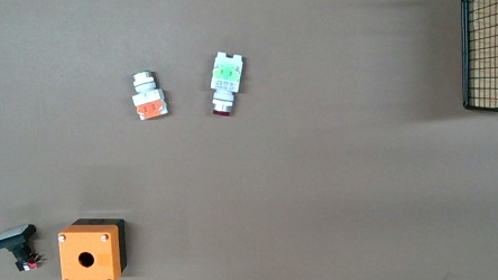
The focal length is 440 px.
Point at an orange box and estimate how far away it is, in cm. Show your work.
Location: (92, 245)
Opposite edges: (59, 254), (124, 250)
Size in pixels = sqrt((124 - 59)^2 + (254 - 250)^2) = 65 px
Real size ≈ 8.5 cm
Depth = focal length * real size / size in pixels = 440 * 8.5 / 65 = 57.5 cm
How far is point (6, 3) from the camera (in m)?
0.59
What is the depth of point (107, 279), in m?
0.59
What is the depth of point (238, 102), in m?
0.61
